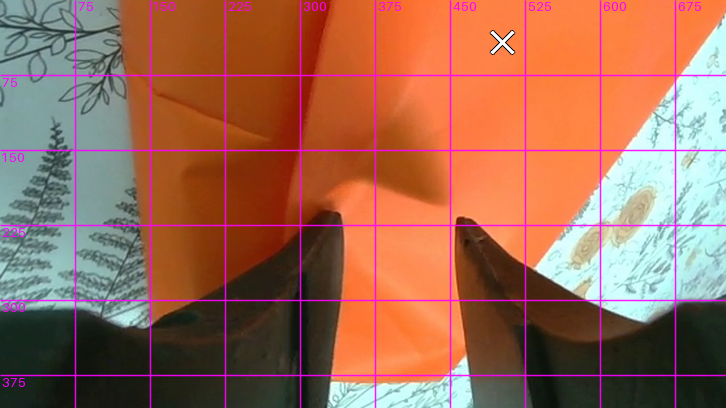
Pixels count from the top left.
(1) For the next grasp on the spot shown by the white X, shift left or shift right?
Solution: right
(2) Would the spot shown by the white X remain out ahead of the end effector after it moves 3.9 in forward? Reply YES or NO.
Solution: NO
